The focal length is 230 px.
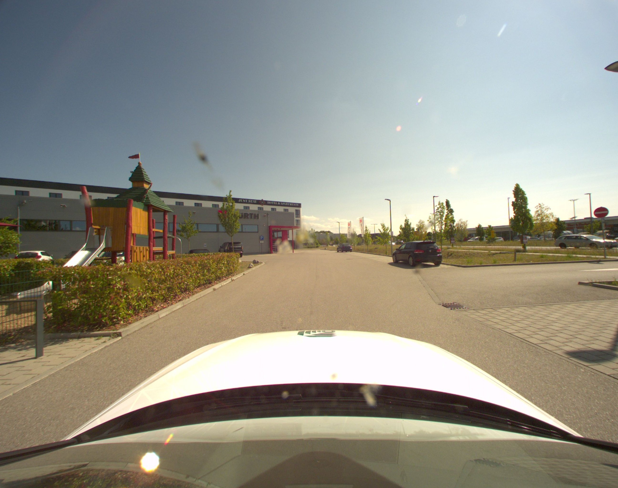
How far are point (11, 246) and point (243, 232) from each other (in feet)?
83.2

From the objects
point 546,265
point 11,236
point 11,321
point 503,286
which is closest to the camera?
point 11,321

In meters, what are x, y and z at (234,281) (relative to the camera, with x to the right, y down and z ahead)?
(-3.34, 1.61, 9.77)

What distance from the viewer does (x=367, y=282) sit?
28.3ft

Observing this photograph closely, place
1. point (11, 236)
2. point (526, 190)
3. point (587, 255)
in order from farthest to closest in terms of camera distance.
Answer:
point (526, 190), point (587, 255), point (11, 236)

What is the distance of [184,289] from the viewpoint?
266 inches

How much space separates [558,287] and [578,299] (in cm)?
152

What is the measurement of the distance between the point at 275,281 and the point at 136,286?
5.14 m

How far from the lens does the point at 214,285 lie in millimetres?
8244

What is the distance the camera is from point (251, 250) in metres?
34.8

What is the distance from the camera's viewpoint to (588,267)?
10240mm

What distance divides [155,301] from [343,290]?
5004mm

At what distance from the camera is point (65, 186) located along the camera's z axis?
45.1 meters

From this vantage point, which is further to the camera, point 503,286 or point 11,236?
point 11,236

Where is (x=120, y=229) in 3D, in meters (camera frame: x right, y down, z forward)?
(-7.04, -0.49, 8.44)

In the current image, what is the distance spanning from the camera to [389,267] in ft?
44.2

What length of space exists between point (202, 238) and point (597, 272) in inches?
1344

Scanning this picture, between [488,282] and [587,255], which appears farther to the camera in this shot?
[587,255]

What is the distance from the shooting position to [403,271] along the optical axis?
11581 millimetres

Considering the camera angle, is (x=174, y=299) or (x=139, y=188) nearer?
(x=174, y=299)

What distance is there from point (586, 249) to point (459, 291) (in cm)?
1925

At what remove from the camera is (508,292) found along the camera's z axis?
630cm

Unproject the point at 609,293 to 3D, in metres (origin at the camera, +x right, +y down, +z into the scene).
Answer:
(7.44, 1.25, 5.81)
